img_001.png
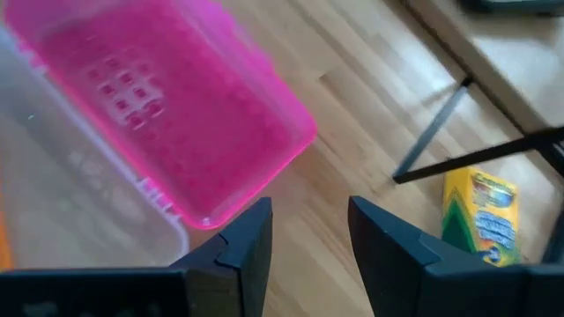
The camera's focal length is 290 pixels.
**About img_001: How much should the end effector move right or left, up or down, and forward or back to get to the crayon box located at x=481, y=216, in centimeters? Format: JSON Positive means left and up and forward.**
{"left_cm": -18.4, "up_cm": -9.8, "forward_cm": 15.3}

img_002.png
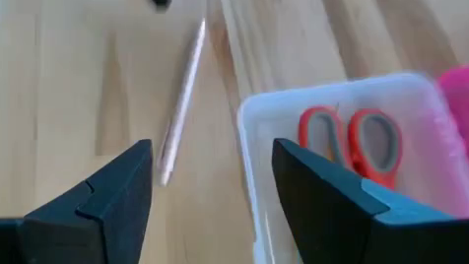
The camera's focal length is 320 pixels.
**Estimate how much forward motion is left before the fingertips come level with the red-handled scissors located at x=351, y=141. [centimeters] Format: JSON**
{"value_cm": 10.6}

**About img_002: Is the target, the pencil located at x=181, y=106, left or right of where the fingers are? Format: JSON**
{"value": "left"}

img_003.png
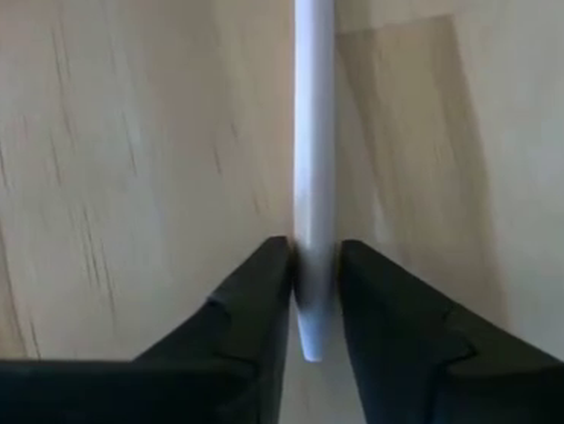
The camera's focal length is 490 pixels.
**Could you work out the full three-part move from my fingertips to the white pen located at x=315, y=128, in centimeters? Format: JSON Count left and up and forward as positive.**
{"left_cm": 0.2, "up_cm": 3.1, "forward_cm": 0.0}

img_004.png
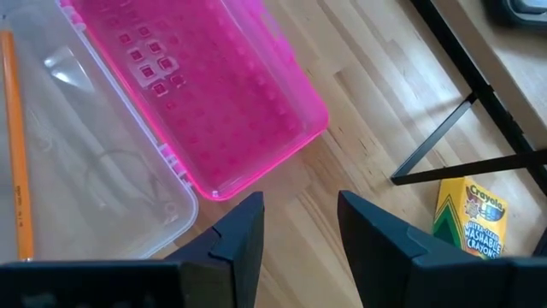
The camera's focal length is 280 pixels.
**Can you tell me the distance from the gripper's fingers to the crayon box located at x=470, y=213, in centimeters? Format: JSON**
{"value_cm": 27.3}

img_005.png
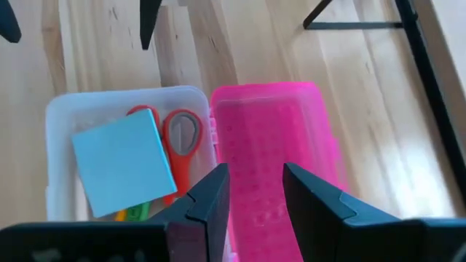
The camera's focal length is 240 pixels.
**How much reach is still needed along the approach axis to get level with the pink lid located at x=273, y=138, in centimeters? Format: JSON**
{"value_cm": 16.5}

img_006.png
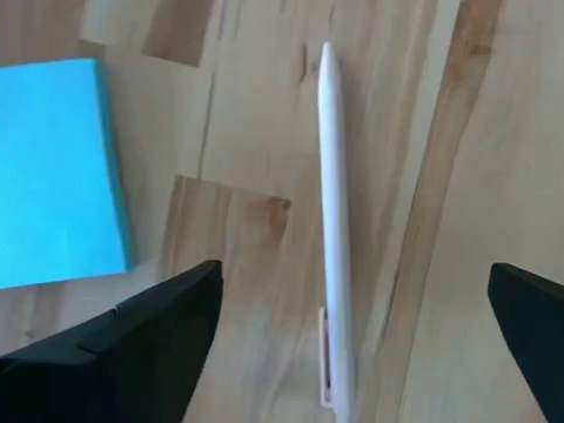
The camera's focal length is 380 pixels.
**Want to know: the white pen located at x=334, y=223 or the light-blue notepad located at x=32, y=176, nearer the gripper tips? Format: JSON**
{"value": "white pen"}

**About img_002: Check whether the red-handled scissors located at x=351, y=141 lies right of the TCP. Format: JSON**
{"value": true}

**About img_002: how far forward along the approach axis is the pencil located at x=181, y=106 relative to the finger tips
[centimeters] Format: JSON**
{"value_cm": 15.8}

